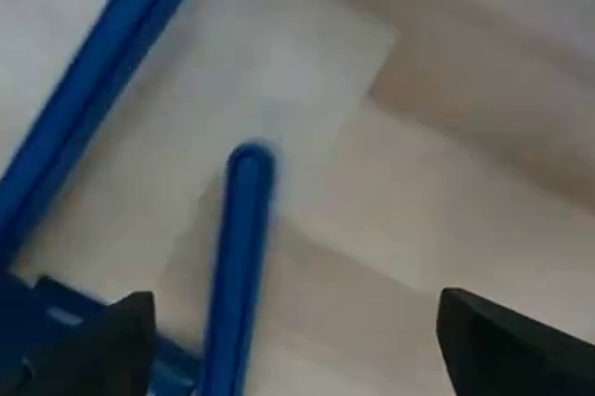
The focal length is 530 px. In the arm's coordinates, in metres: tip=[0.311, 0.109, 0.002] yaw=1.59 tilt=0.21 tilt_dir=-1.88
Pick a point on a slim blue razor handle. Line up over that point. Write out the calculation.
Slim blue razor handle: at (227, 330)
Spot straight below the gripper: (316, 296)
Offset right in the picture: about -0.017 m
Offset up in the picture: about -0.005 m
Picture right, in the arm's axes = (cos(yaw), sin(yaw)) = (cos(1.59), sin(1.59)) = (-0.019, 1.000)
Picture up, in the arm's axes = (-sin(yaw), cos(yaw)) = (-1.000, -0.019)
Move = offset right * picture right + offset up * picture up = -0.017 * (-0.019, 1.000) + (-0.005) * (-1.000, -0.019) = (0.005, -0.017) m
New position = tip + move = (0.311, 0.109) + (0.005, -0.017) = (0.316, 0.092) m
Distance to move = sqrt(0.005^2 + (-0.017)^2) = 0.018 m
Lined up before the move (within 0.02 m)? 0.018 < 0.02, so yes
